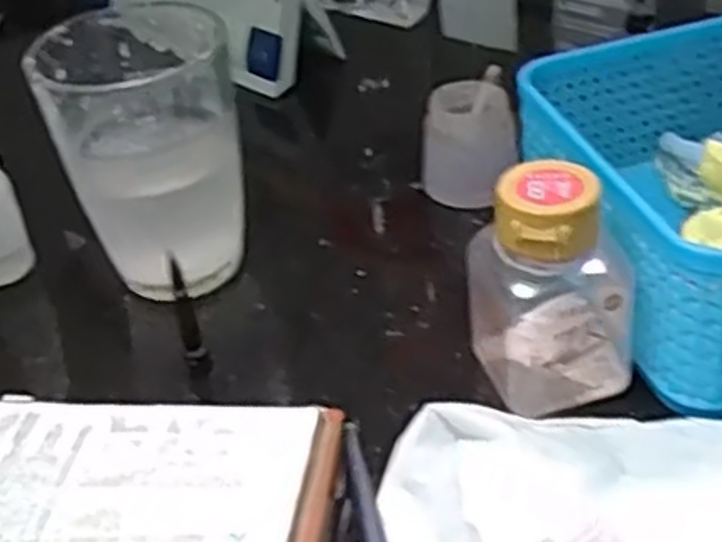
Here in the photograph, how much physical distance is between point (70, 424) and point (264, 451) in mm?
61

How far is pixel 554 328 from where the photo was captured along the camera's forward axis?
0.967 ft

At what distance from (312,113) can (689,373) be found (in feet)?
0.912

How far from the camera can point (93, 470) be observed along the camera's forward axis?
0.288m

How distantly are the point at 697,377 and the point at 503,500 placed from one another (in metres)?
0.072

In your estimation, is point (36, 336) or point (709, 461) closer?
point (709, 461)

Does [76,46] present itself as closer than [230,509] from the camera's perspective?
No

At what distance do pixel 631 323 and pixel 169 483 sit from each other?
142 millimetres

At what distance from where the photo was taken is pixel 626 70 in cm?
38.0

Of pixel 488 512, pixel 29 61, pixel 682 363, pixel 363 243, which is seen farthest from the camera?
pixel 363 243

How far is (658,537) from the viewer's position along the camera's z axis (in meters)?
0.253

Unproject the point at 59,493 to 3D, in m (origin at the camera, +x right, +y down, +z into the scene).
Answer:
(-0.082, 0.061, 0.283)

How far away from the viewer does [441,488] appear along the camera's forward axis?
0.290 meters

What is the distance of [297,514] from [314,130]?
0.279m

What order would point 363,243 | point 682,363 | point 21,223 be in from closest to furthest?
point 682,363, point 21,223, point 363,243

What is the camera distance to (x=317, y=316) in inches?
25.20

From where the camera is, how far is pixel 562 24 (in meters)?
0.492

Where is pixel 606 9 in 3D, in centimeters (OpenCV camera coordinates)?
(11.6, -12.3, 47.3)

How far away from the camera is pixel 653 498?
27.1 centimetres

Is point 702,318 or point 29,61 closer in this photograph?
point 702,318

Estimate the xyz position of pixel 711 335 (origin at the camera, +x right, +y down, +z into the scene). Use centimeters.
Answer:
(9.8, 1.8, 28.7)

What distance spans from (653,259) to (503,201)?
0.152 feet

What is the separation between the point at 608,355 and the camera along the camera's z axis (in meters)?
0.307
